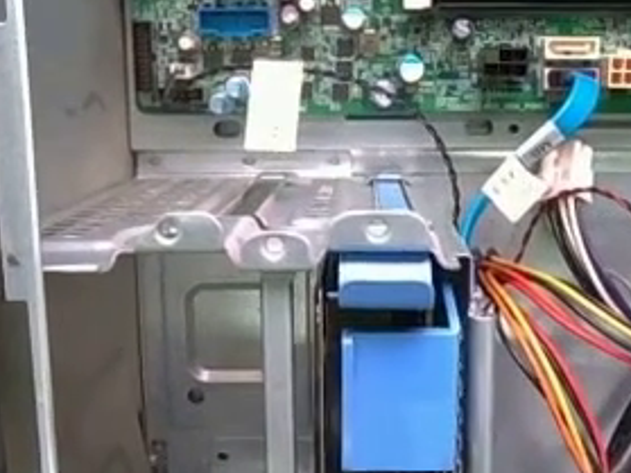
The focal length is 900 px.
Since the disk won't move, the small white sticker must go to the right in the image to meet it.
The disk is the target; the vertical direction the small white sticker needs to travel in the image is down.
